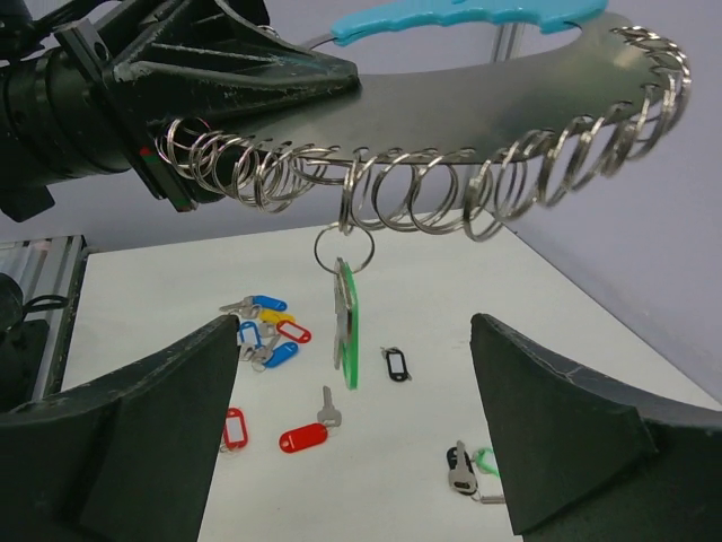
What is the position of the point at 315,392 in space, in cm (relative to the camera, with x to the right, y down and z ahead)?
(-5.0, 13.1, 48.1)

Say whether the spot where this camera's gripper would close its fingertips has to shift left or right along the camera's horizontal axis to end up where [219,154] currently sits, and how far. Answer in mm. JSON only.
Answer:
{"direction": "left", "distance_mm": 46}

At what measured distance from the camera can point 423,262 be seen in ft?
2.314

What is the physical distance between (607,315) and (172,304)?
23.93 inches

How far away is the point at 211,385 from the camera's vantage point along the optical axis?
11.8cm

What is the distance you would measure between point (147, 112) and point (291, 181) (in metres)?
0.058

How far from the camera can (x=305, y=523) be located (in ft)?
1.211

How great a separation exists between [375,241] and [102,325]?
0.419 metres

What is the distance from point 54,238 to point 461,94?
2.488 ft

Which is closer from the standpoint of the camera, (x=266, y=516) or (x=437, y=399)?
(x=266, y=516)

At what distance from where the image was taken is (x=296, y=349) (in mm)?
526

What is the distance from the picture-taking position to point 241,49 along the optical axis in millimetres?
178

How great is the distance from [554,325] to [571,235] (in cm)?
18.5

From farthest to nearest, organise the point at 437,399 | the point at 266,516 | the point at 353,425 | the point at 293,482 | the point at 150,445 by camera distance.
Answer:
the point at 437,399 > the point at 353,425 > the point at 293,482 > the point at 266,516 > the point at 150,445

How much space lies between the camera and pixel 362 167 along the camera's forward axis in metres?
0.112

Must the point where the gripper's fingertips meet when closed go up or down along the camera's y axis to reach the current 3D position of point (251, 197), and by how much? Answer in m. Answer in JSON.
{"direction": "up", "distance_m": 0.042}

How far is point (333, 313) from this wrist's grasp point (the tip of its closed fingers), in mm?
445

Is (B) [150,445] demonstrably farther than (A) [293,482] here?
No

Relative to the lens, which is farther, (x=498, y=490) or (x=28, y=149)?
(x=498, y=490)

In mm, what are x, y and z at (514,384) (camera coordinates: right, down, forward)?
(38, 28, 108)

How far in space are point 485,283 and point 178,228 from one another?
51.3 cm

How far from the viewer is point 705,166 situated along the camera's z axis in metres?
0.509

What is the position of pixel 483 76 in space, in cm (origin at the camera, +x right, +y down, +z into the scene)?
(3.6, -5.7, 12.7)

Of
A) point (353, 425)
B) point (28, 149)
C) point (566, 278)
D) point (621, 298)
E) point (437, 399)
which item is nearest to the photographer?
point (28, 149)

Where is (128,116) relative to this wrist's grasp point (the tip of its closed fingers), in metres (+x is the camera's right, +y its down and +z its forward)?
(-0.081, -0.072, 0.006)

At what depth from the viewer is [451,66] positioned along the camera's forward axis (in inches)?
29.83

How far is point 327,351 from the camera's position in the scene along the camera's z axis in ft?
1.749
